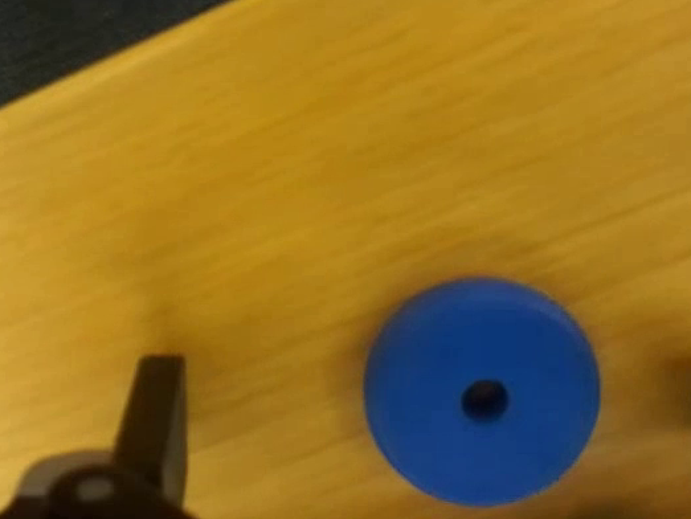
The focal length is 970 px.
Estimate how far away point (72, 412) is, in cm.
16.6
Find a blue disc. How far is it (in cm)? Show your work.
Pixel: (482, 366)
Opposite edges: (364, 391), (598, 391)
Apparent size = 598 - 364 = 234 px
Actual size ≈ 3.5 cm
Distance = focal length · actual size / apparent size = 970 · 3.5 / 234 = 14.5 cm
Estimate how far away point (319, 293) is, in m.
0.161
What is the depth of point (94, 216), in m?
0.157
